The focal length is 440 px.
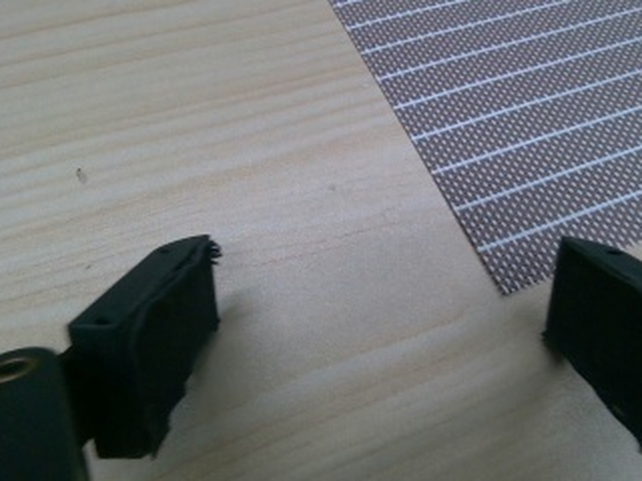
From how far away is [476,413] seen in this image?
3.56 inches

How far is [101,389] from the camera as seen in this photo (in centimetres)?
6.4

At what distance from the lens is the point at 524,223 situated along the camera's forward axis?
110 mm

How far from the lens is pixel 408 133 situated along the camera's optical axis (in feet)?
0.409

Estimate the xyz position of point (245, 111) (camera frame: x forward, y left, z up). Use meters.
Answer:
(0.132, 0.022, 0.039)

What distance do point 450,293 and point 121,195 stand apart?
90mm

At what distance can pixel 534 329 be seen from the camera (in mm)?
98

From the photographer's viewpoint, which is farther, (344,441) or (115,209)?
(115,209)

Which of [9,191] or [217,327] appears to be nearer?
[217,327]

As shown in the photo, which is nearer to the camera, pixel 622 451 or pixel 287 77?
pixel 622 451

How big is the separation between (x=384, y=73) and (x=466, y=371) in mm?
93

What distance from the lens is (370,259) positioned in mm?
108

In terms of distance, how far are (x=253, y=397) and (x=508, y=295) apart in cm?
6.3

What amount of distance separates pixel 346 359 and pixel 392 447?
2.0cm

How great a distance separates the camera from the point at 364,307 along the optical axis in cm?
10.2

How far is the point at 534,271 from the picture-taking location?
4.08 inches

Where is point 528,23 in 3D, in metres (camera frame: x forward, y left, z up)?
(0.143, -0.071, 0.074)

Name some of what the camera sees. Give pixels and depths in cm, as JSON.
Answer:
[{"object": "placemat", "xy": [572, 121], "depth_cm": 12.4}]
